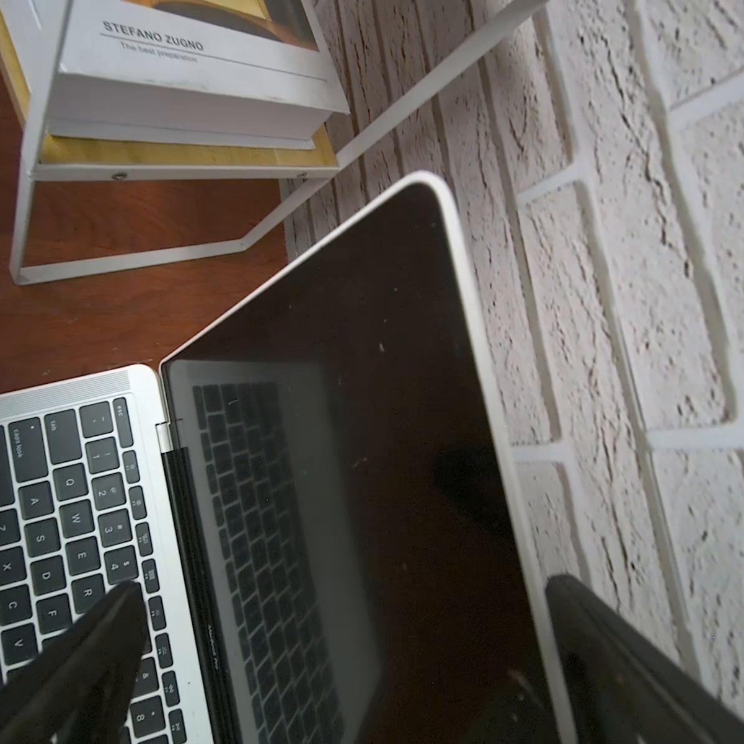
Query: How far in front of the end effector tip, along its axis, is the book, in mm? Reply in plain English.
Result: About 170 millimetres.
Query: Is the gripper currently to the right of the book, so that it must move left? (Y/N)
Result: Y
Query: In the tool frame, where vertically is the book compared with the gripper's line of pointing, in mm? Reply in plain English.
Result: Shift 116 millimetres up to line up.
